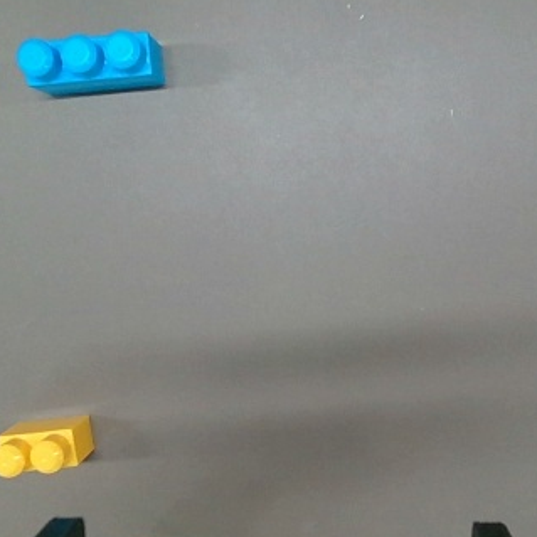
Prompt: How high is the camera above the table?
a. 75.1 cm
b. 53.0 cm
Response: b

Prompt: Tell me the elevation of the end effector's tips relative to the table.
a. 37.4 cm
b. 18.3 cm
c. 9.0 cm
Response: a

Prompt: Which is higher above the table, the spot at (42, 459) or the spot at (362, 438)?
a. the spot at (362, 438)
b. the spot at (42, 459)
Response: b

